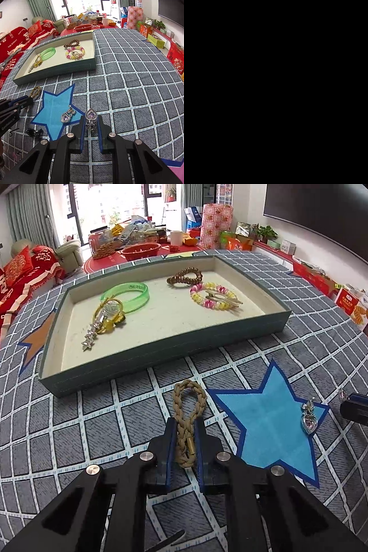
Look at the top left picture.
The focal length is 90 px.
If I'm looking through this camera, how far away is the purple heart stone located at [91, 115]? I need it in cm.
approx. 12.6 cm
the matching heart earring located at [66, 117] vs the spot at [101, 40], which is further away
the spot at [101, 40]
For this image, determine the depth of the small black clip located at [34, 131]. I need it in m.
approx. 0.126 m
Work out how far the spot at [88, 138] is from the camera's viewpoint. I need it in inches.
approx. 5.0 in
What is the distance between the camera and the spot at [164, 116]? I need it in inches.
approx. 4.8 in
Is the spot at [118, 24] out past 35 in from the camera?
yes
